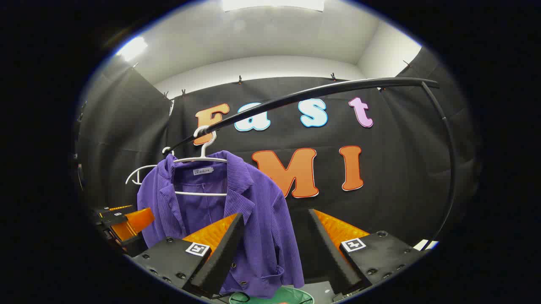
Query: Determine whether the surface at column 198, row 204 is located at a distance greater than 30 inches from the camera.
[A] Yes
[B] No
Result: B
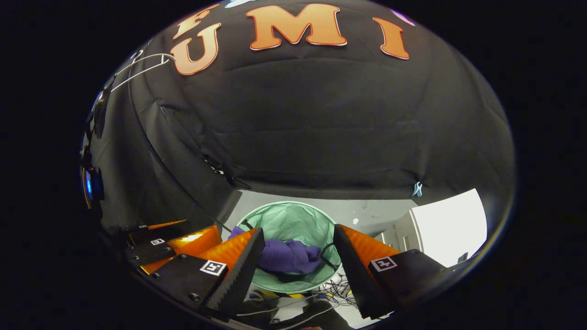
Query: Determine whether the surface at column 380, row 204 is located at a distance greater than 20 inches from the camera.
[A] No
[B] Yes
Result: B
